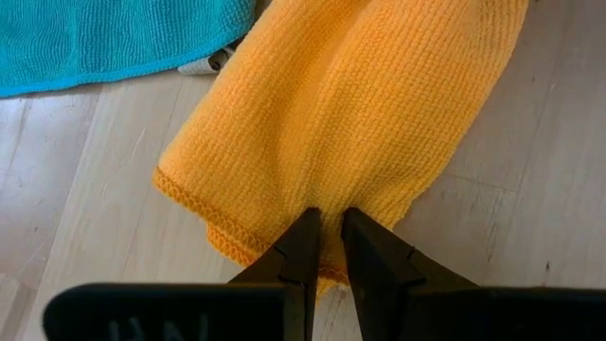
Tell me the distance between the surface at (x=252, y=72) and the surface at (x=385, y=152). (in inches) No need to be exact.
2
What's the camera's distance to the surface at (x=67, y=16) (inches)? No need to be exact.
6
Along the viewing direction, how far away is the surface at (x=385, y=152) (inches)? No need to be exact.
4
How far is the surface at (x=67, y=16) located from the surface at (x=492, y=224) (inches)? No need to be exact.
9
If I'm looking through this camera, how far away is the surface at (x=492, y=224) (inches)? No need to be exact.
4
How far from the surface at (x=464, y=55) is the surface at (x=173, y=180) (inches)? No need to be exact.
4
